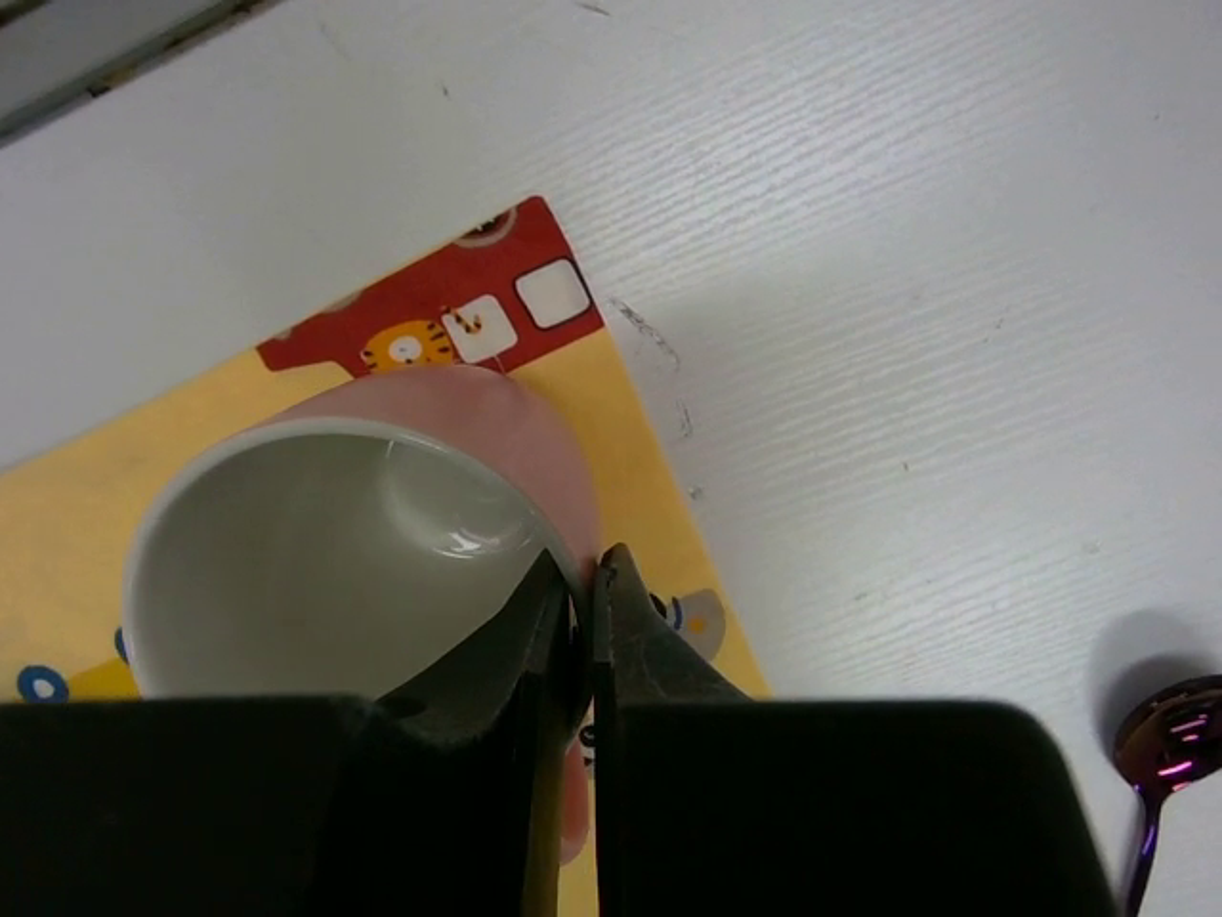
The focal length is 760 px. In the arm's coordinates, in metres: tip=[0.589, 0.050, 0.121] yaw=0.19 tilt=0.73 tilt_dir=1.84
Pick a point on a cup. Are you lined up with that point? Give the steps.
Cup: at (337, 543)
Going straight down, the gripper lands at: (618, 489)
Error right in the image: about -0.065 m
Error up in the image: about -0.005 m
Image right, in the arm's axes = (cos(yaw), sin(yaw)) = (cos(0.19), sin(0.19)) = (0.982, 0.189)
Image up, in the arm's axes = (-sin(yaw), cos(yaw)) = (-0.189, 0.982)
Move = error right * image right + error up * image up = -0.065 * (0.982, 0.189) + (-0.005) * (-0.189, 0.982) = (-0.063, -0.017) m
Goal = tip + move = (0.589, 0.050) + (-0.063, -0.017) = (0.526, 0.033) m
Length of the move = sqrt((-0.063)^2 + (-0.017)^2) = 0.065 m
Lined up (within 0.02 m)? 0.065 >= 0.02, so no
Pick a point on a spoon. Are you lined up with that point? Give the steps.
Spoon: at (1169, 744)
Going straight down, the gripper lands at: (618, 489)
Error right in the image: about 0.166 m
Error up in the image: about -0.078 m
Image right, in the arm's axes = (cos(yaw), sin(yaw)) = (cos(0.19), sin(0.19)) = (0.982, 0.189)
Image up, in the arm's axes = (-sin(yaw), cos(yaw)) = (-0.189, 0.982)
Move = error right * image right + error up * image up = 0.166 * (0.982, 0.189) + (-0.078) * (-0.189, 0.982) = (0.178, -0.045) m
Goal = tip + move = (0.589, 0.050) + (0.178, -0.045) = (0.767, 0.005) m
Length of the move = sqrt(0.178^2 + (-0.045)^2) = 0.184 m
Lined up (within 0.02 m)? 0.184 >= 0.02, so no
